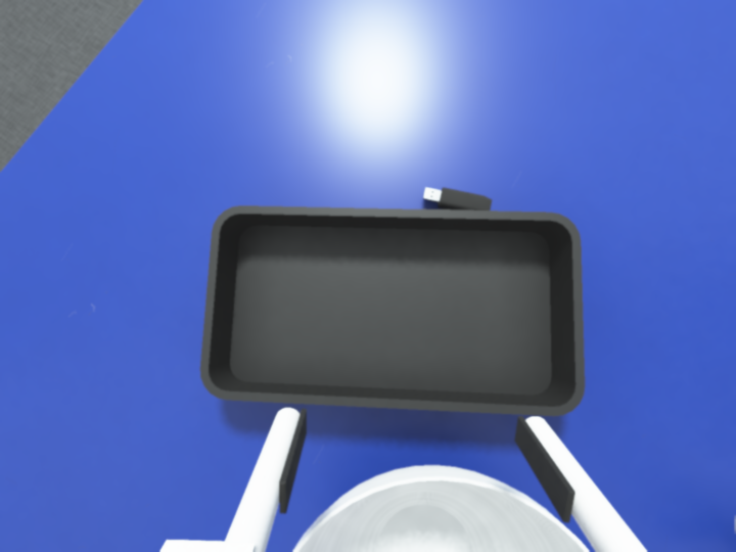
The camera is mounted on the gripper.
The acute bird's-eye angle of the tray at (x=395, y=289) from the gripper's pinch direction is 0 degrees.
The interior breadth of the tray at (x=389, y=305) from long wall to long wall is 116 mm.
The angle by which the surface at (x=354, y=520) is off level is 48 degrees.
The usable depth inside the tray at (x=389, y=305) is 32 mm.
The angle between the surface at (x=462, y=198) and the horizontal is 1 degree.
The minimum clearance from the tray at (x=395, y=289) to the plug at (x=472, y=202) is 6 mm.
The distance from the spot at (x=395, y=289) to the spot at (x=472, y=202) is 85 mm.
